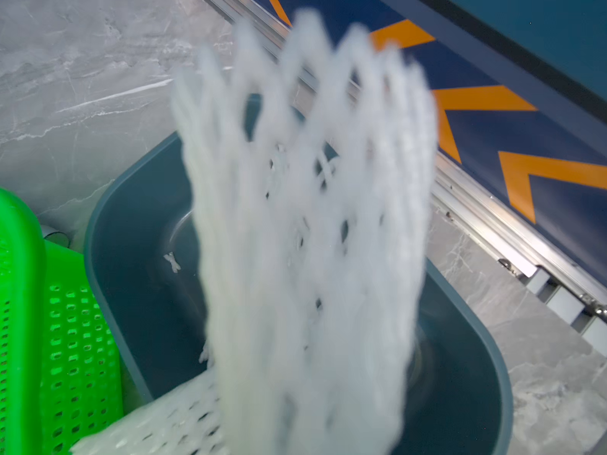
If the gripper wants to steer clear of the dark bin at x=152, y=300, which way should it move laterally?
right
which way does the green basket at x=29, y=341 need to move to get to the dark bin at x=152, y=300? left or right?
right
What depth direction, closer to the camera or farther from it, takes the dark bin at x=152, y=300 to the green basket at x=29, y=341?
closer
